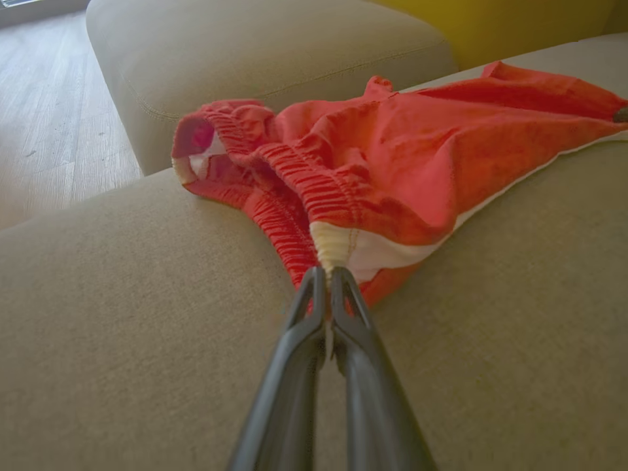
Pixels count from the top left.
Which is more close to camera, the garment located at x=405, y=151 or the spot at x=463, y=377?
Options: the spot at x=463, y=377 | the garment located at x=405, y=151
=> the spot at x=463, y=377
Is the spot at x=128, y=297 further away from the camera than the spot at x=109, y=126?
Options: No | Yes
=> No
i need the depth for the spot at x=458, y=266
Options: 15.2 centimetres | 8.2 centimetres | 28.3 centimetres
=> 15.2 centimetres
For this image, determine the depth of the spot at x=286, y=231.
Options: 36.3 centimetres | 16.5 centimetres
=> 16.5 centimetres
how far away is the spot at x=522, y=358 from the camera in this shot
Options: 2.8 centimetres | 1.3 centimetres | 12.2 centimetres | 5.8 centimetres
=> 12.2 centimetres
Next, the distance between the spot at x=463, y=377 and the garment located at x=405, y=151.
Options: 7.3 centimetres | 12.3 centimetres
=> 12.3 centimetres
